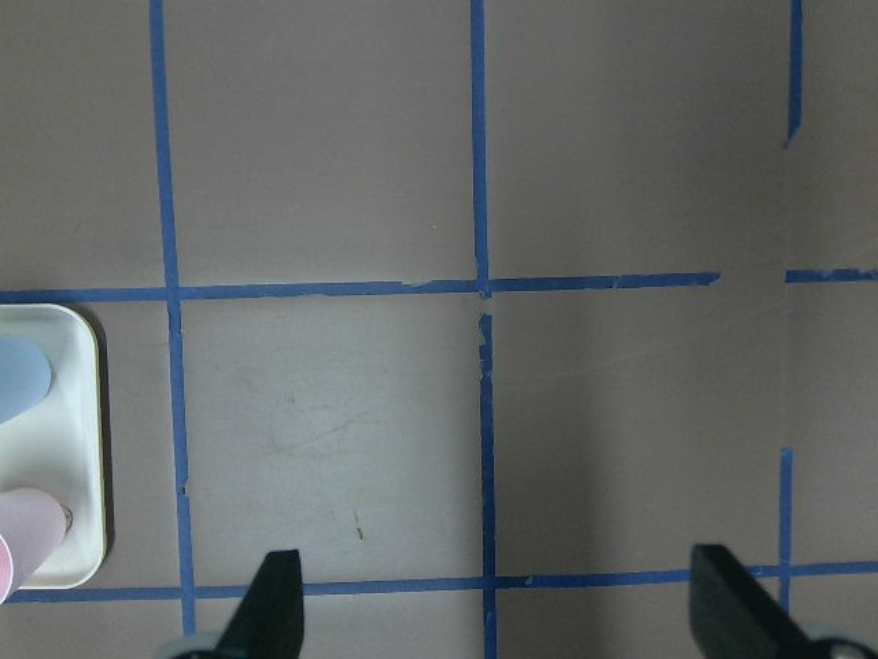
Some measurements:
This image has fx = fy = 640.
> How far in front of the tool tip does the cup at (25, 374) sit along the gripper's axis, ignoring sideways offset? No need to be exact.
29 centimeters
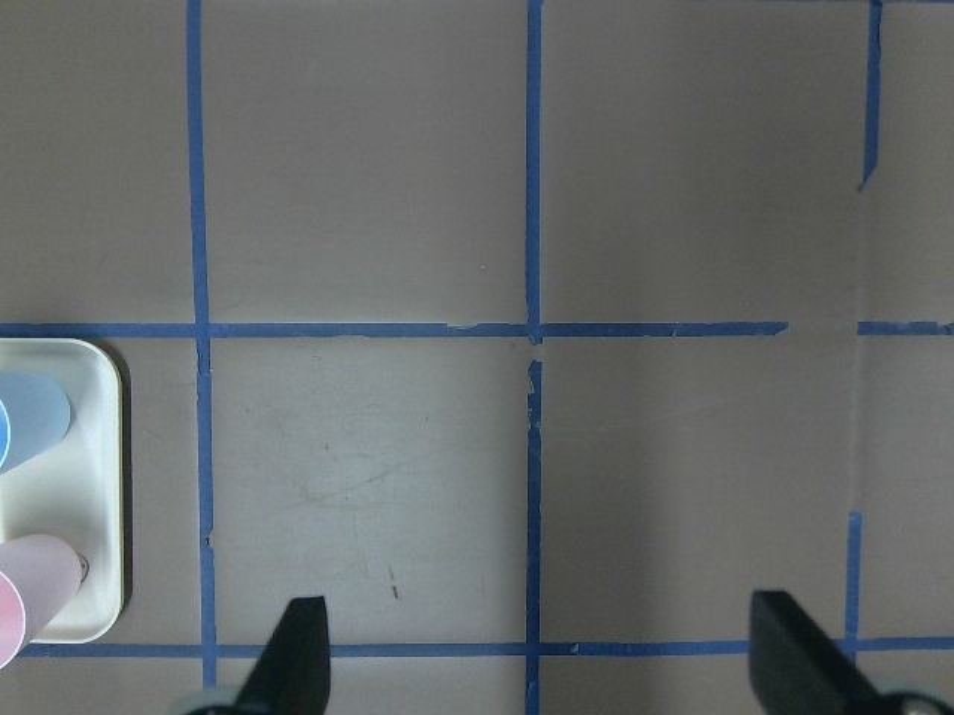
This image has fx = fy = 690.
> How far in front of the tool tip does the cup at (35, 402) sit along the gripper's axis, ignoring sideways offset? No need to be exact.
29 centimeters
